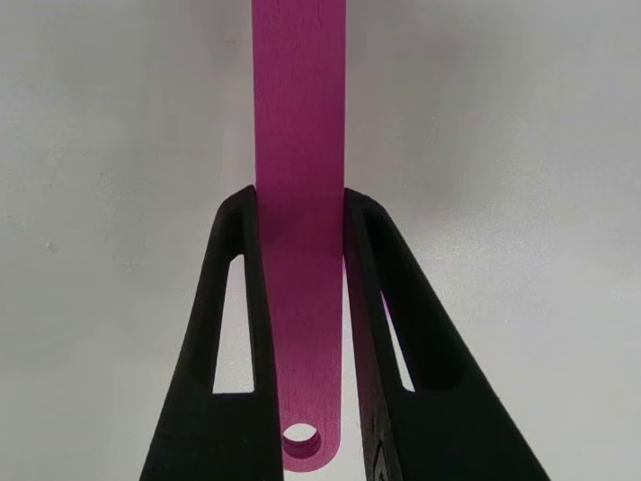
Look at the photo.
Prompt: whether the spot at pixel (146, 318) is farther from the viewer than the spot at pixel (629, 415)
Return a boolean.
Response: false

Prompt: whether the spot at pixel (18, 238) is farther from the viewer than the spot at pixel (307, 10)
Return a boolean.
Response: true

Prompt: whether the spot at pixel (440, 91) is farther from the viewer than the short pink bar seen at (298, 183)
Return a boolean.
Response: true

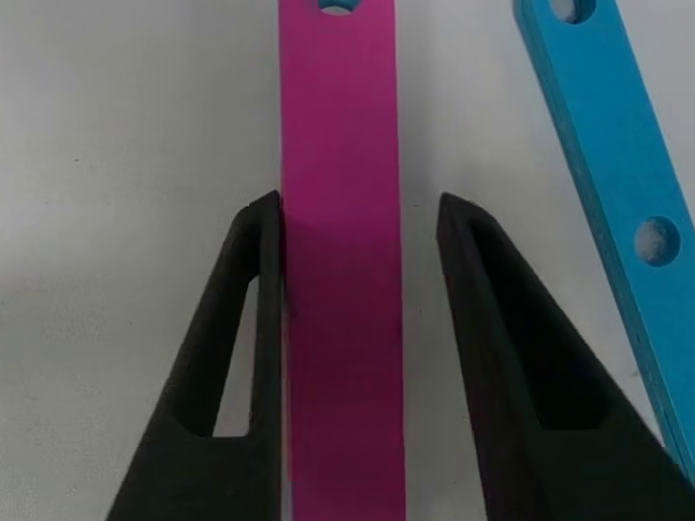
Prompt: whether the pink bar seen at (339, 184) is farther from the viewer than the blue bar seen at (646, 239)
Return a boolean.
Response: false

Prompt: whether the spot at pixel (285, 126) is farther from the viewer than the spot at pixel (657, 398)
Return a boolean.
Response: false

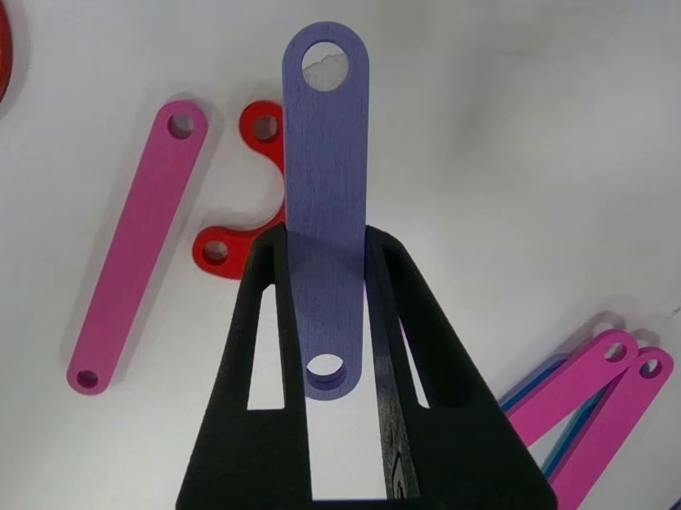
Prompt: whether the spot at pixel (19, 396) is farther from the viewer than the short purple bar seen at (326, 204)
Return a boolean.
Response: true

